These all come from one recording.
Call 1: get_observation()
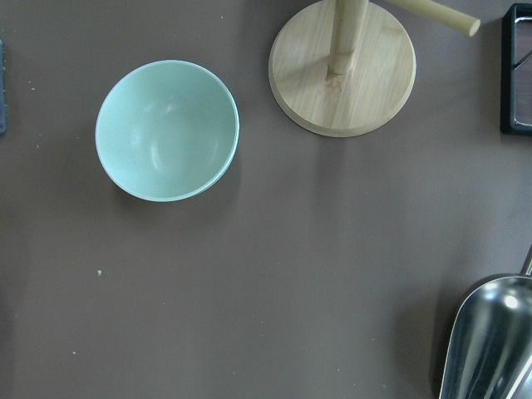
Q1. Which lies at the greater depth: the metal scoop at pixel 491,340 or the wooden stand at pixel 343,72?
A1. wooden stand

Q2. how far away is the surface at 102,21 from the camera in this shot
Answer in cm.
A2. 43.7

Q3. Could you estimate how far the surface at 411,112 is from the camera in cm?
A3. 39.1

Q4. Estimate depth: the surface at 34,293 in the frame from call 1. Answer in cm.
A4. 39.7

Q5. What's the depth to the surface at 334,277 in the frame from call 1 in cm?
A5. 37.3

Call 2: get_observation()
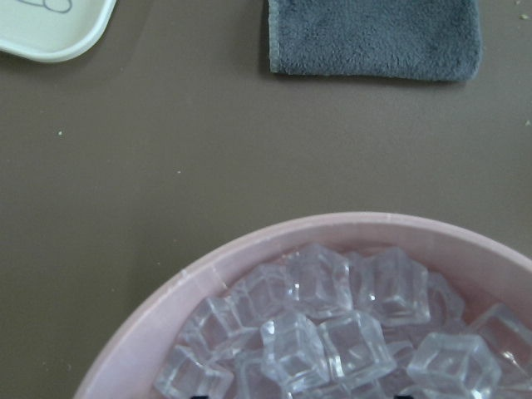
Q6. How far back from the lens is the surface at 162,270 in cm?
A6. 22.1

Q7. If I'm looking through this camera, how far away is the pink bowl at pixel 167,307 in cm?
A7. 13.1

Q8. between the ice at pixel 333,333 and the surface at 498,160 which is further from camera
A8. surface at 498,160

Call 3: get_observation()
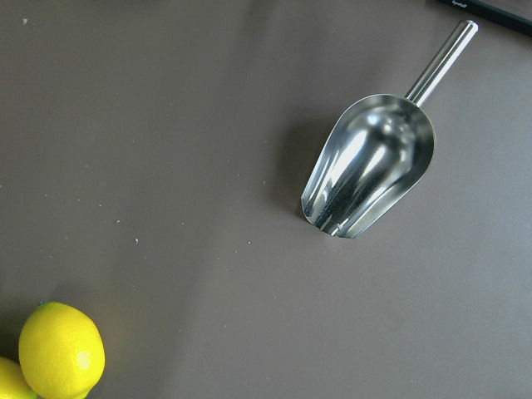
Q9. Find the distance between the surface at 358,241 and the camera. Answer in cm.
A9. 39.9

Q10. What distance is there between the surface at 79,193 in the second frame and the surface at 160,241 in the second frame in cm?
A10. 5.6

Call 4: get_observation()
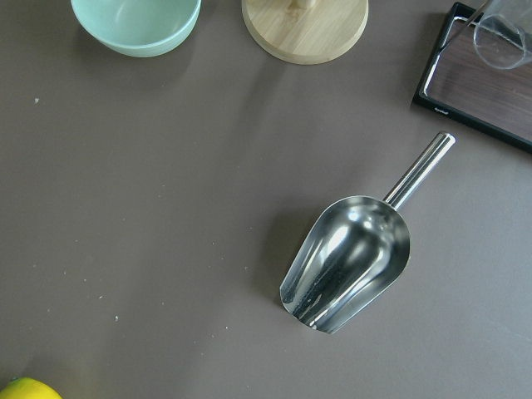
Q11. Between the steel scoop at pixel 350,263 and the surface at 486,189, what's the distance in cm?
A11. 18.4

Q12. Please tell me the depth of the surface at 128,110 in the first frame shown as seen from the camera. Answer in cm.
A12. 37.8

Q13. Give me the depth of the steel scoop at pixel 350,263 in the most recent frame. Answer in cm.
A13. 39.3

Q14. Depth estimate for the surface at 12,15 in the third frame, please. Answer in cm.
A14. 39.6

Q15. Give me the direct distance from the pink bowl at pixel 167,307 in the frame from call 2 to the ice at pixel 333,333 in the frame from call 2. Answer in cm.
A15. 6.9

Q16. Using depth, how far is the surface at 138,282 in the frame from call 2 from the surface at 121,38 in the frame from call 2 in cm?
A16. 14.9

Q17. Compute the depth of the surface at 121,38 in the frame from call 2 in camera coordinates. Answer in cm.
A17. 23.8

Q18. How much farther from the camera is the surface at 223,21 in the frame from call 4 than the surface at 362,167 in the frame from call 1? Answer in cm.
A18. 6.8

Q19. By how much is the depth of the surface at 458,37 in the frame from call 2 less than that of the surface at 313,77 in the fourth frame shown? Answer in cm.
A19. 22.7

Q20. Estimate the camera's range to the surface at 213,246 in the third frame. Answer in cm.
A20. 39.2

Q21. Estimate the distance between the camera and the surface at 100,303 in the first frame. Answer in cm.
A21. 38.9

